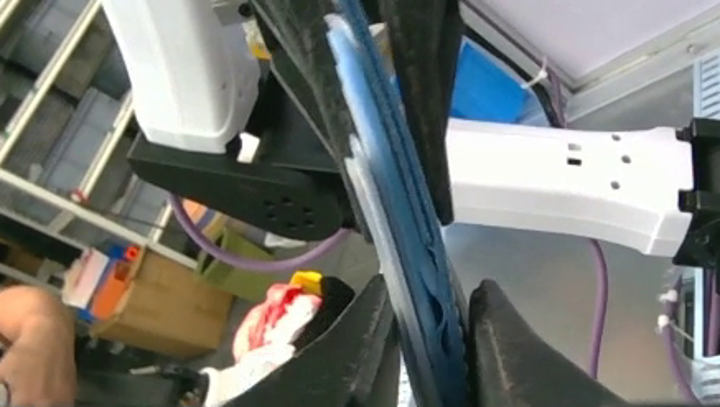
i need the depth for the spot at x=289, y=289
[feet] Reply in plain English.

About 8.0 feet.

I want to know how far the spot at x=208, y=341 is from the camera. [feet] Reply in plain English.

Estimated at 11.7 feet.

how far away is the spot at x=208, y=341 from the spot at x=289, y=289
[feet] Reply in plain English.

The distance is about 4.2 feet.

